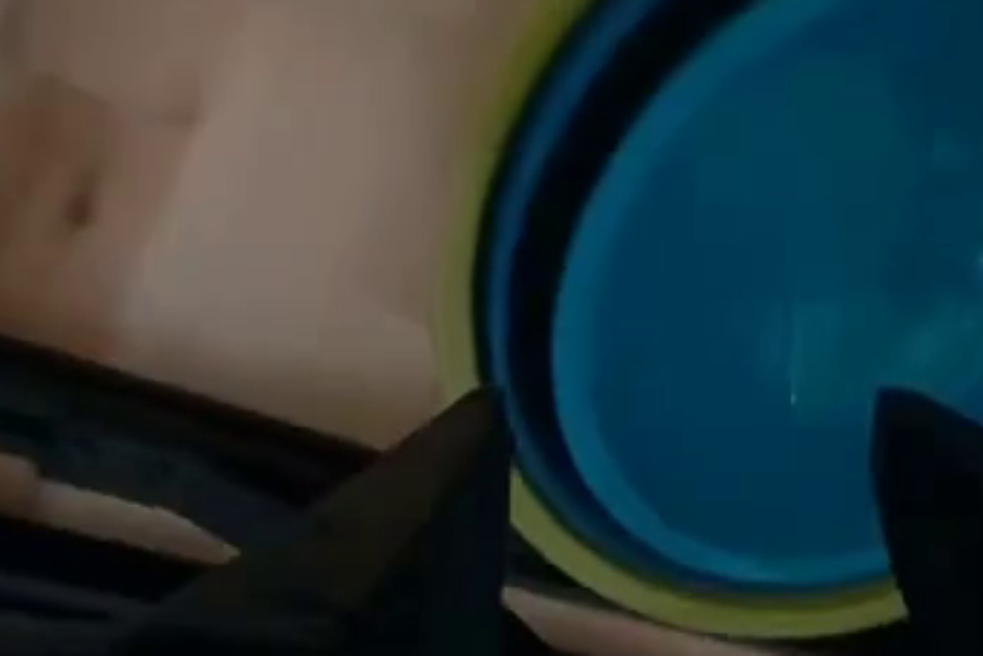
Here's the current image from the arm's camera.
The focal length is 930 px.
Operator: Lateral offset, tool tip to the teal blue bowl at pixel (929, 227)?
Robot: 6.6 cm to the right
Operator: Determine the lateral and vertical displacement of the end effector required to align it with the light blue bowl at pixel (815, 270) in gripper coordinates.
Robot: 3.8 cm to the right; 2.5 cm down
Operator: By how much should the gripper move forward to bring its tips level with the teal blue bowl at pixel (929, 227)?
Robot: 12.4 cm
